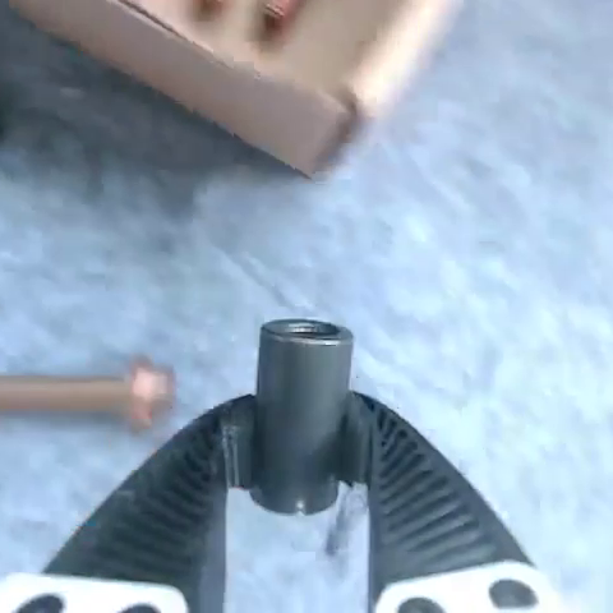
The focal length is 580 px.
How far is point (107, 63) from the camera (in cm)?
15.1
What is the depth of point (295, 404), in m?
0.111
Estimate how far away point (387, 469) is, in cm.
10.2
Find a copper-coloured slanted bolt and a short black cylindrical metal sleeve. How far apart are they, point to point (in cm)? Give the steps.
Copper-coloured slanted bolt: pixel (136, 396), depth ≈ 15.3 cm
Short black cylindrical metal sleeve: pixel (303, 367), depth ≈ 11.0 cm
Gap across the image ≈ 4.9 cm
Depth gap = 15.3 - 11.0 = 4.3 cm
Total distance = √(gap across the image² + depth gap²) = √(4.9² + 4.3²) = 6.5 cm
